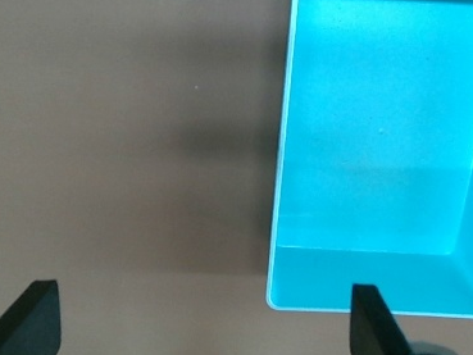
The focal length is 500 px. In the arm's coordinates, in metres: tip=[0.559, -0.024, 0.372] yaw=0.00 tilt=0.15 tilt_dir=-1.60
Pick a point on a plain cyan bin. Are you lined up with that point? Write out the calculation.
Plain cyan bin: at (423, 91)
Where the gripper would land: (229, 78)
Gap right in the image ≈ 0.207 m
Gap up in the image ≈ -0.017 m
Image right, in the arm's axes = (cos(yaw), sin(yaw)) = (cos(0.00), sin(0.00)) = (1.000, 0.000)
Image up, in the arm's axes = (-sin(yaw), cos(yaw)) = (0.000, 1.000)
Move = gap right × image right + gap up × image up = 0.207 × (1.000, 0.000) + (-0.017) × (0.000, 1.000) = (0.207, -0.017) m
New position = tip + move = (0.559, -0.024) + (0.207, -0.017) = (0.766, -0.041) m
Distance to move = √(0.207² + (-0.017)²) = 0.208 m
Lined up (within 0.02 m)? 0.208 ≥ 0.02, so no
